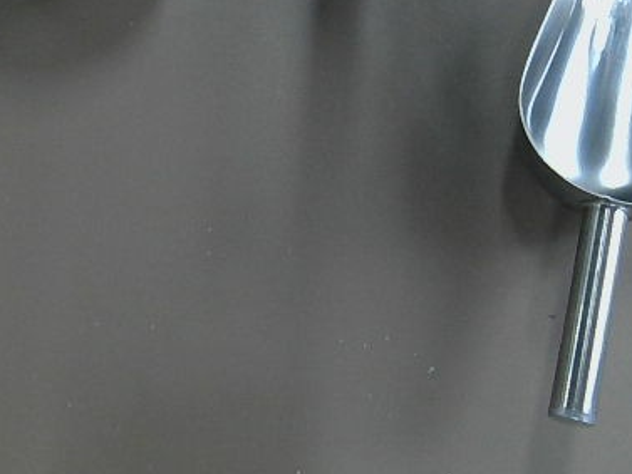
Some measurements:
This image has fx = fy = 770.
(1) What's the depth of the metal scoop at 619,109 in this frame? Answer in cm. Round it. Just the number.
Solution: 36
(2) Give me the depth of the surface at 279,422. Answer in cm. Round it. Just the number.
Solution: 36
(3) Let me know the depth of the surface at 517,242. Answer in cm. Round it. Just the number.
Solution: 37
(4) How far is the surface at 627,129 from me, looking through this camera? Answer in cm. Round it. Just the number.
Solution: 36
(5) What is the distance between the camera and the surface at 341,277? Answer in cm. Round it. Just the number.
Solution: 38
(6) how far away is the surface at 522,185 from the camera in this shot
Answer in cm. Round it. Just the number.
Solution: 38
